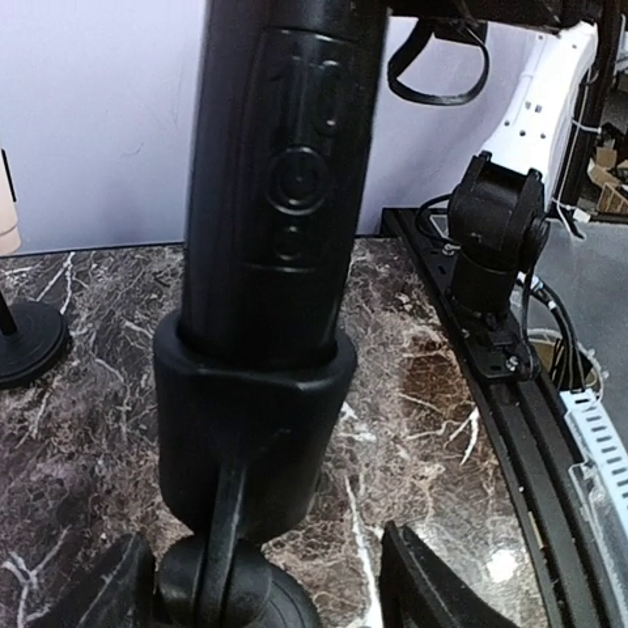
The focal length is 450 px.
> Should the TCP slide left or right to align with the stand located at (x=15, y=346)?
left
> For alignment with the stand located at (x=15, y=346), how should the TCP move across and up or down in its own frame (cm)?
left: 22.9 / down: 9.2
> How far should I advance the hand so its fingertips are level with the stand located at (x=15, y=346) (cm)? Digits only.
27.1
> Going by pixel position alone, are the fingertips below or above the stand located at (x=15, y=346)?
below
